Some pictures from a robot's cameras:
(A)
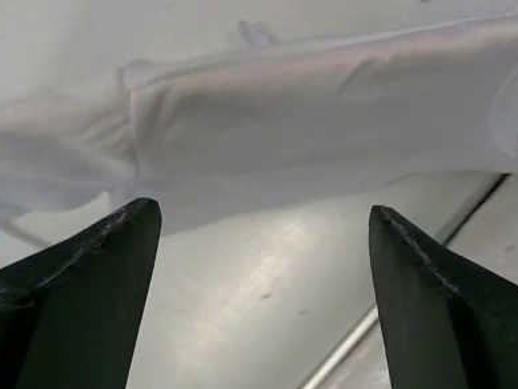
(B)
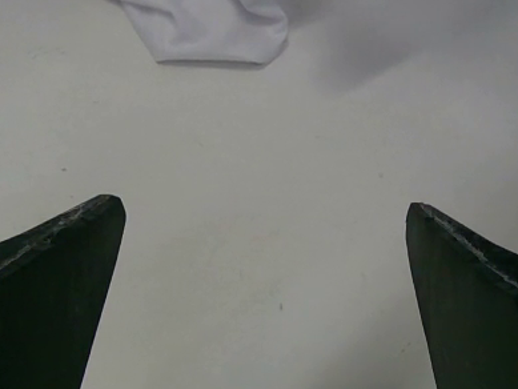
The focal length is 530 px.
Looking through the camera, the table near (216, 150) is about 41 centimeters away.
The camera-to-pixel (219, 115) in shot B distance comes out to 43 centimeters.
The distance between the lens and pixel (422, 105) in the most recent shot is 49 centimeters.
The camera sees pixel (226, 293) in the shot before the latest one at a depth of 55 centimeters.
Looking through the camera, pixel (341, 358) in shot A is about 52 centimeters away.
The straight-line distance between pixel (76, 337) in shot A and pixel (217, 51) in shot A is 51 centimeters.
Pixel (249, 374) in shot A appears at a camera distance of 54 centimeters.
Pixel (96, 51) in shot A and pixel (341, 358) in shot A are 43 centimeters apart.
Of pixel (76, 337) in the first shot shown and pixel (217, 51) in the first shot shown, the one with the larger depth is pixel (217, 51) in the first shot shown.
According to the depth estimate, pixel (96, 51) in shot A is 60 centimeters from the camera.
